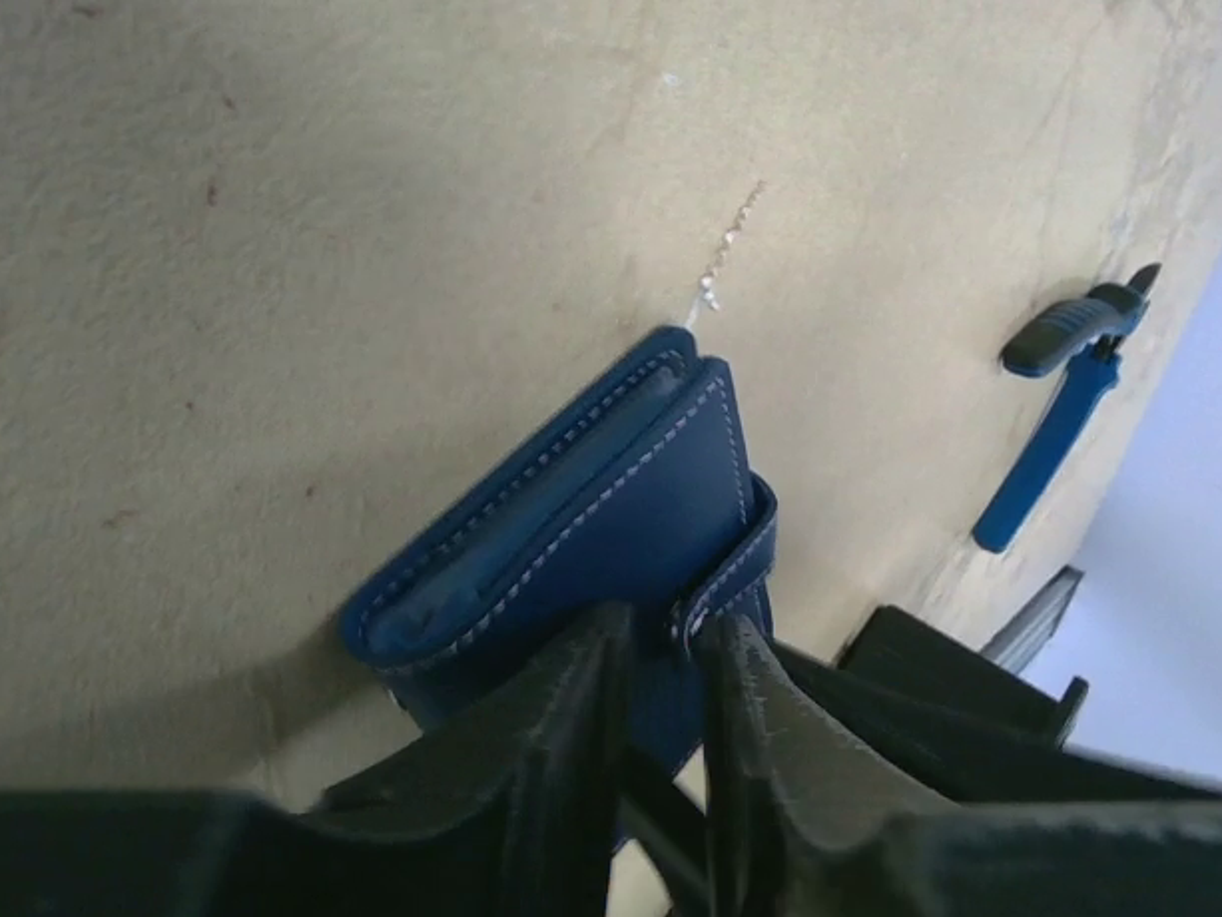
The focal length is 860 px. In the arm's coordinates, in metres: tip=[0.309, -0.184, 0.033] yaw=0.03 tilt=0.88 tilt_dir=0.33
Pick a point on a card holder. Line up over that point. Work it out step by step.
Card holder: pixel (589, 509)
Spot straight below the gripper: (630, 602)
Error right in the image ≈ -0.006 m
Error up in the image ≈ 0.023 m
Image right, in the arm's axes = (cos(yaw), sin(yaw)) = (cos(0.03), sin(0.03)) = (1.000, 0.030)
Image up, in the arm's axes = (-sin(yaw), cos(yaw)) = (-0.030, 1.000)
Move = error right · image right + error up · image up = -0.006 · (1.000, 0.030) + 0.023 · (-0.030, 1.000) = (-0.007, 0.023) m
Goal = tip + move = (0.309, -0.184) + (-0.007, 0.023) = (0.302, -0.161) m
Length of the move = √((-0.007)² + 0.023²) = 0.024 m
Lined up to begin with (within 0.02 m)? 0.024 ≥ 0.02, so no
